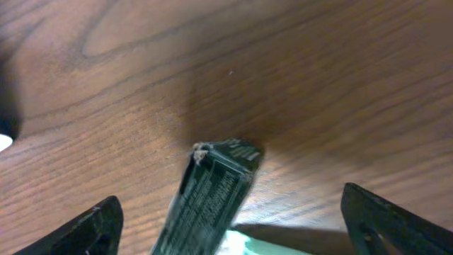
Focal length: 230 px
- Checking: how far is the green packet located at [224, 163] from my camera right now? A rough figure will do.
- Roughly 4 in.
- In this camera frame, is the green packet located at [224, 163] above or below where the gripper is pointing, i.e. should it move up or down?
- Up.
